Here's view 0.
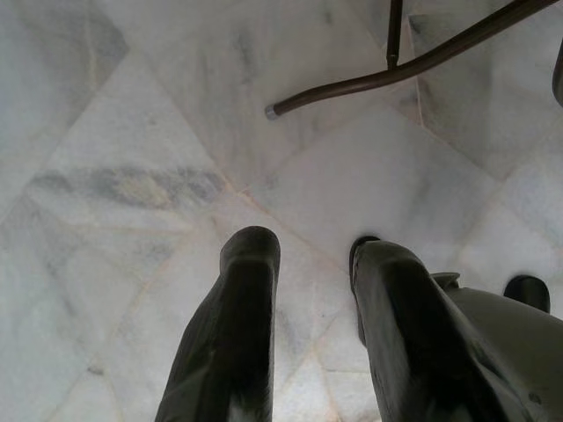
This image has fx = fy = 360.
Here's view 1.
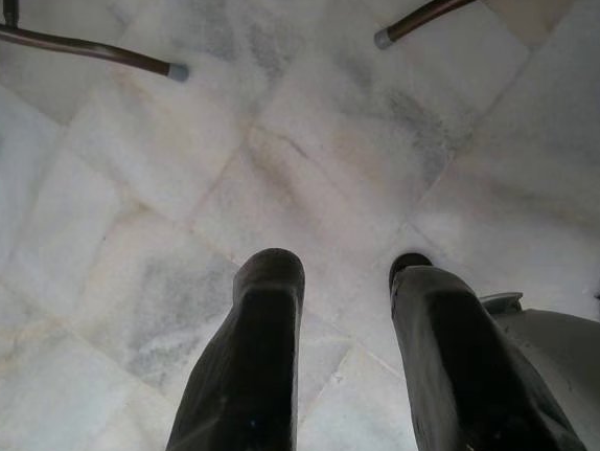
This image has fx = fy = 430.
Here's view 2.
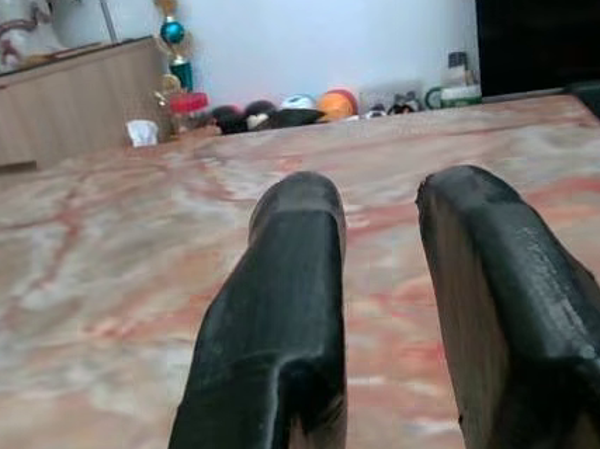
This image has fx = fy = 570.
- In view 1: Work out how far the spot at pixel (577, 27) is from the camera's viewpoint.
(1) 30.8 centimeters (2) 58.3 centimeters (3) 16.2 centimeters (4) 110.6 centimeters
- 2
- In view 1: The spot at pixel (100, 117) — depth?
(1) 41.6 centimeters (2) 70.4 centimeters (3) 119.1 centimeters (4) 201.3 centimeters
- 2
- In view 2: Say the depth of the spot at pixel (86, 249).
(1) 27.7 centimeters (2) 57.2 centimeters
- 2
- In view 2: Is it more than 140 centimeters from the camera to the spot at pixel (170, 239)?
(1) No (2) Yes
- 1
